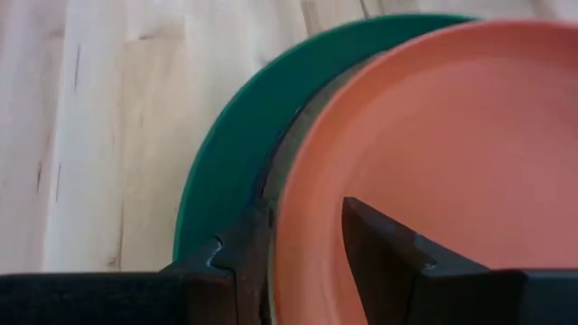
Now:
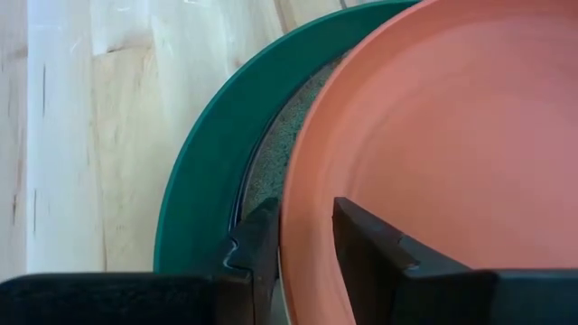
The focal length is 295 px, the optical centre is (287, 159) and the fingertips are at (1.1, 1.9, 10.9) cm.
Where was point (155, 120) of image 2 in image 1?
[181, 106]
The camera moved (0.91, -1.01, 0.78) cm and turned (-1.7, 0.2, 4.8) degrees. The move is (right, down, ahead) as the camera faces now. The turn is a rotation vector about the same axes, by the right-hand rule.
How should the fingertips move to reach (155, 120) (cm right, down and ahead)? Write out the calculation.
In image 1: (181, 106)
Lens distortion: small
Without the rotation = (181, 106) rotated by (1.7, -0.2, -4.8) degrees = (175, 106)
Parallax in x = 175 - 155 = 20 px
Pixels from centre = 175 - 287 = -112 px
Depth = (focal length * move right - pixels from centre * move ahead) / parallax = (295 * 0.91 - (-112) * 0.78) / 20 = (268.45 - (-87.36)) / 20 = 355.81 / 20 = 17.8 cm
Right of the camera = (x - centre x) * depth / focal length = (155 - 287) * 17.8 / 295 = -8.0 cm
Down from the camera = (y - centre y) * depth / focal length = (120 - 159) * 17.8 / 295 = -2.4 cm
From the fingertips = (right, down, depth) - fingertips = (-8.0, -2.4, 17.8) - (1.1, 1.9, 10.9) = (-9.1, -4.3, 6.9) cm
Would the fingertips close on that exact spot? no
